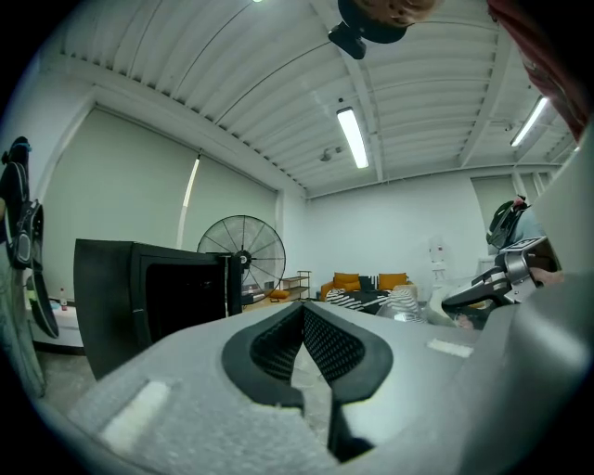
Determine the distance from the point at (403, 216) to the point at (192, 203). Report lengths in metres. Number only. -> 3.7
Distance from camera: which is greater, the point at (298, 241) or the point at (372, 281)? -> point at (298, 241)
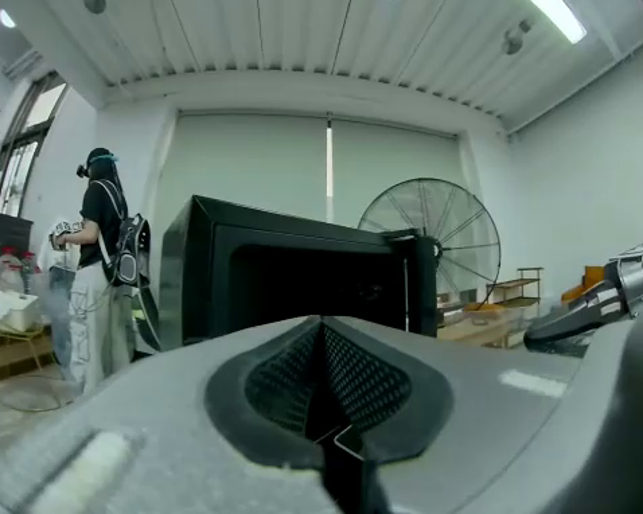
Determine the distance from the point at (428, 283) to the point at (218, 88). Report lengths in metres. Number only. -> 2.3
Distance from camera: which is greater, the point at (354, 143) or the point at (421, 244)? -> point at (354, 143)
